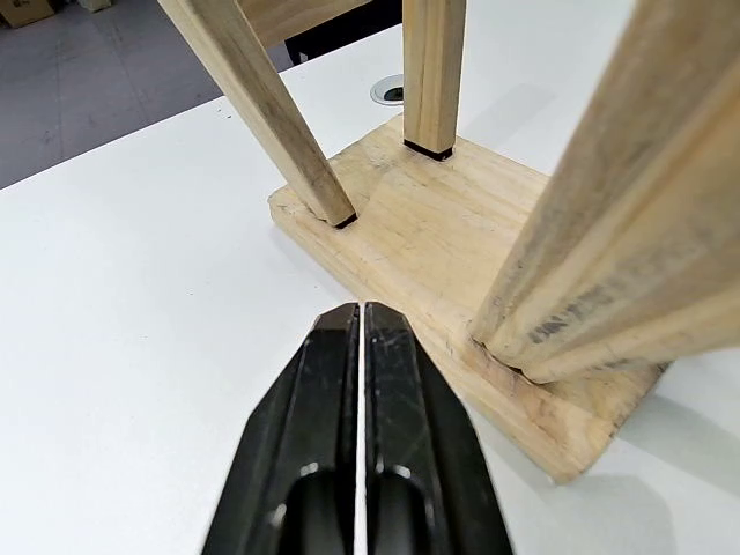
Relative to the camera, the spot at (340, 349) sits at a depth of 72 millimeters.
In this image, the depth of the spot at (276, 392) is roughly 66 millimeters.
The vector from the spot at (276, 392) to the spot at (464, 413) has a length of 35 millimeters.
The depth at the spot at (464, 413) is 66 millimeters.
